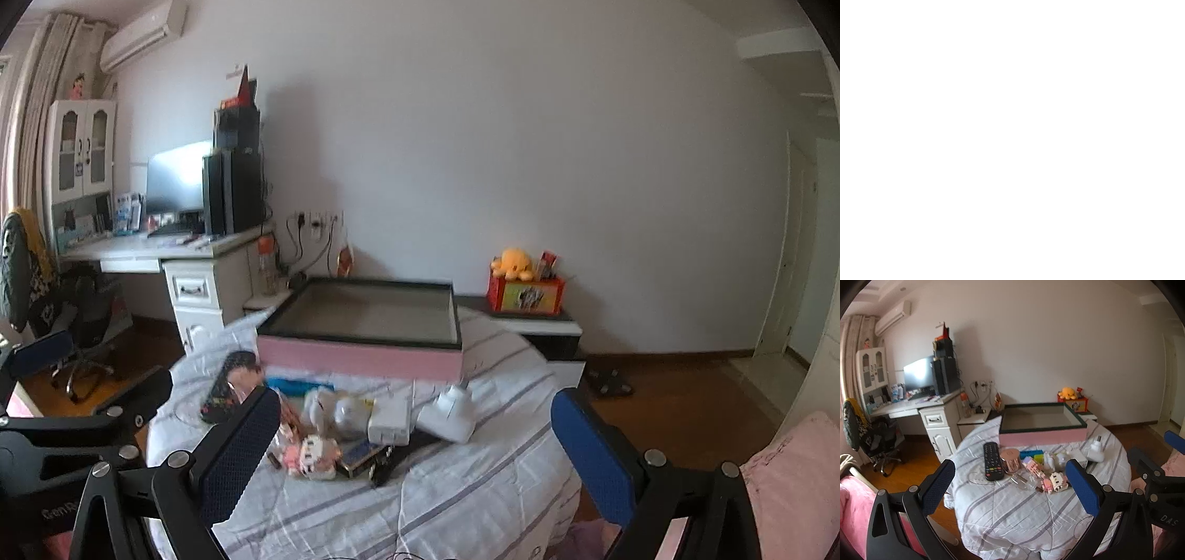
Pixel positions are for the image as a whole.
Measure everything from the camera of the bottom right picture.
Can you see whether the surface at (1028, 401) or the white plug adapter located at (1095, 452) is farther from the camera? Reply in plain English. Farther: the surface at (1028, 401)
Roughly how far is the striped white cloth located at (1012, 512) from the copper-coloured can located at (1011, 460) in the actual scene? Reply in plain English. Approximately 114 millimetres.
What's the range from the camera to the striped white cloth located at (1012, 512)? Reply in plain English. I'd estimate 200 millimetres.
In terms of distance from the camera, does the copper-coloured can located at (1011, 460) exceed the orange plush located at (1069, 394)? No.
